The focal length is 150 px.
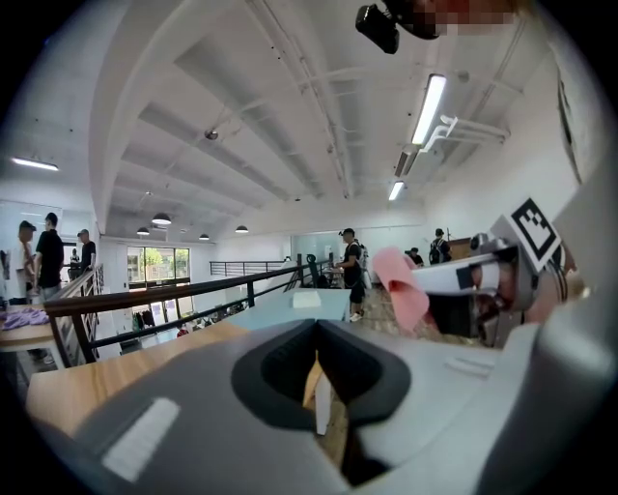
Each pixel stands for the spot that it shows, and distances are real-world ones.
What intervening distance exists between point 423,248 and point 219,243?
9.843 meters

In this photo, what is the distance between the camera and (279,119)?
7.560ft

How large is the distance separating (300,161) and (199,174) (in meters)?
3.319

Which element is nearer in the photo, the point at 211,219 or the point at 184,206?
the point at 184,206

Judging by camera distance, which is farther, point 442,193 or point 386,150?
point 442,193

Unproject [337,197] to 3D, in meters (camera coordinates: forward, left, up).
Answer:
(6.028, -1.047, 2.111)

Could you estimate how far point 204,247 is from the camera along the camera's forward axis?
6928 mm

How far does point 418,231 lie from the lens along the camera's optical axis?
509.7 cm

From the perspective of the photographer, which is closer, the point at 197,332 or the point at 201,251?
the point at 197,332

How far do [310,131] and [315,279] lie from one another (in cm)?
310.6

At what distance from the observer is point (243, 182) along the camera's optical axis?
185.35 inches

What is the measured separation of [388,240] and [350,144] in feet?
13.061

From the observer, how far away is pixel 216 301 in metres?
7.104

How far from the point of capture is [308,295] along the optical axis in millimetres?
1497

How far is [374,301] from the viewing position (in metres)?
3.662

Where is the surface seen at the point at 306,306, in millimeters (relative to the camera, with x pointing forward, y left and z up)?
(1283, 59, -553)

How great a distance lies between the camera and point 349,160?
11.129 ft

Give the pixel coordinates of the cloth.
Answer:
(400,291)
